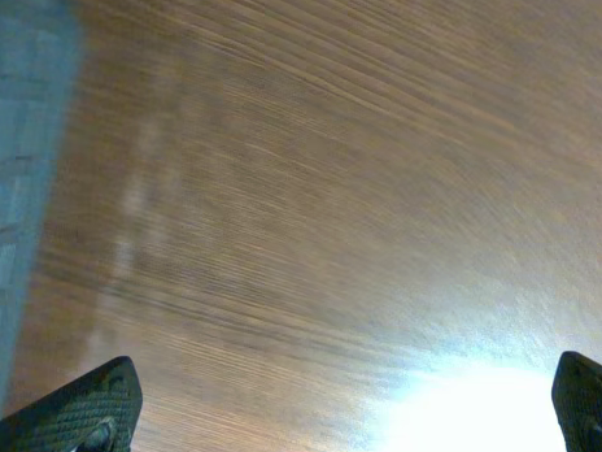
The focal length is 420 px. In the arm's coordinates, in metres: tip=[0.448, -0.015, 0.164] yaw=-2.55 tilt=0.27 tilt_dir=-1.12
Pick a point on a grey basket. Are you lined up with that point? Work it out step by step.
Grey basket: at (5, 37)
Going straight down, the gripper lands at: (337, 230)
Offset right in the image ≈ -0.129 m
Offset up in the image ≈ 0.091 m
Image right, in the arm's axes = (cos(yaw), sin(yaw)) = (cos(-2.55), sin(-2.55)) = (-0.830, -0.558)
Image up, in the arm's axes = (-sin(yaw), cos(yaw)) = (0.558, -0.830)
Move = offset right × image right + offset up × image up = -0.129 × (-0.830, -0.558) + 0.091 × (0.558, -0.830) = (0.158, -0.004) m
Goal = tip + move = (0.448, -0.015) + (0.158, -0.004) = (0.606, -0.019) m
Length of the move = √(0.158² + (-0.004)²) = 0.158 m
Lined up (within 0.02 m)? 0.158 ≥ 0.02, so no
